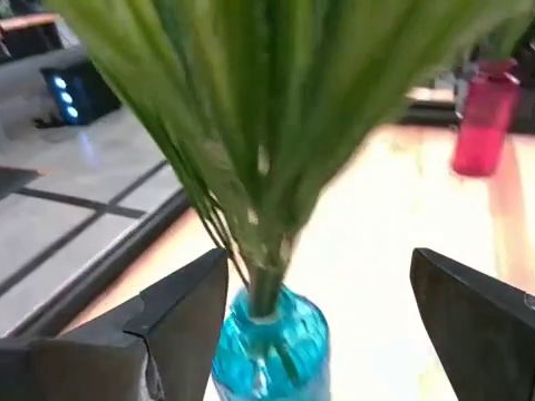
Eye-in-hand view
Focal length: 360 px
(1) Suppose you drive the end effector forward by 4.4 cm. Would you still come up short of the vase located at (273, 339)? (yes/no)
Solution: no
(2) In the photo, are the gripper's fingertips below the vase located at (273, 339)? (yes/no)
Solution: no
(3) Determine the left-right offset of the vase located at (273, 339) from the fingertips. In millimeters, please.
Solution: left: 16 mm
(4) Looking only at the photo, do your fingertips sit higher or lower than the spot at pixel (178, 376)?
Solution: higher
